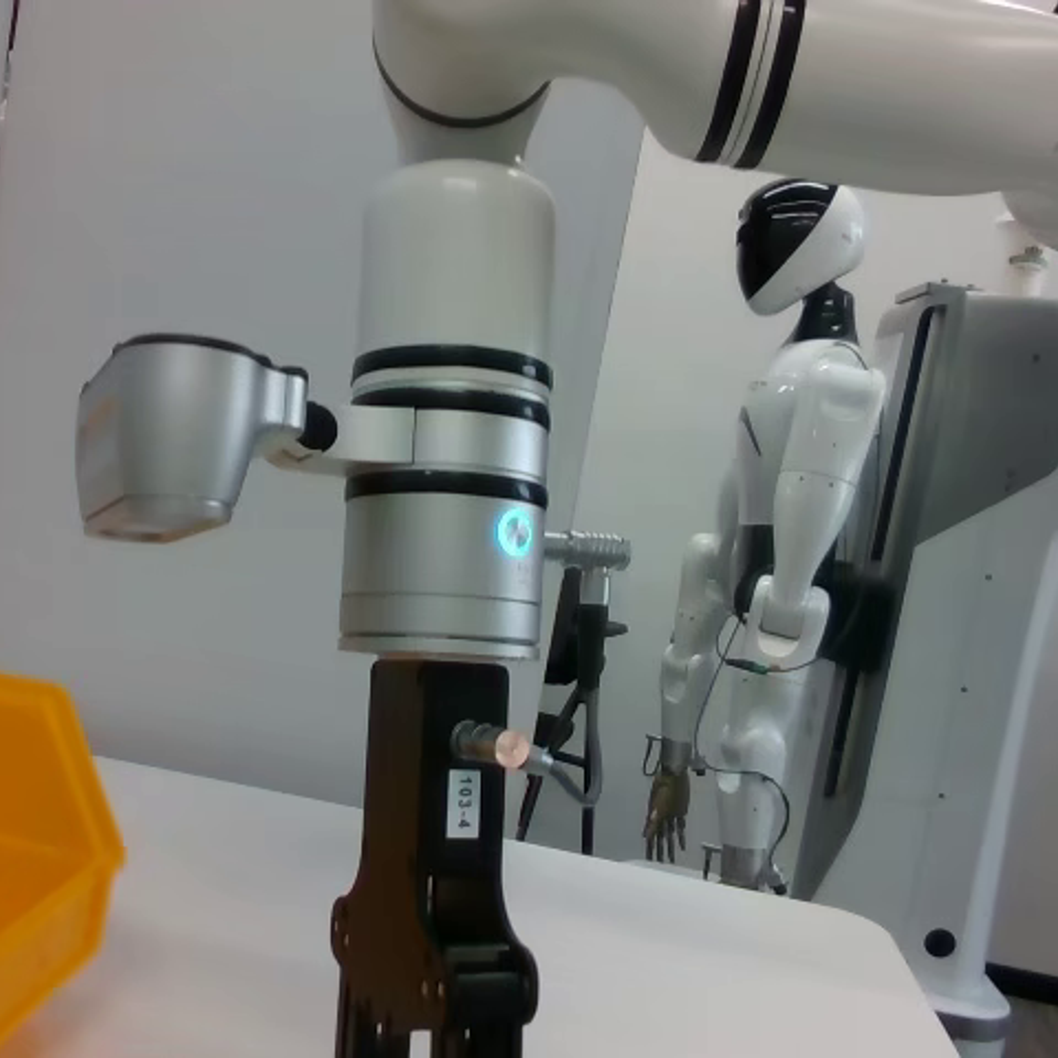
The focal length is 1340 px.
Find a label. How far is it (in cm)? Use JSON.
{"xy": [461, 814], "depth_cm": 40.5}
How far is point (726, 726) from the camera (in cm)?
185.7
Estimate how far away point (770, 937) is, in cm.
71.0
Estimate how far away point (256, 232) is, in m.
0.836
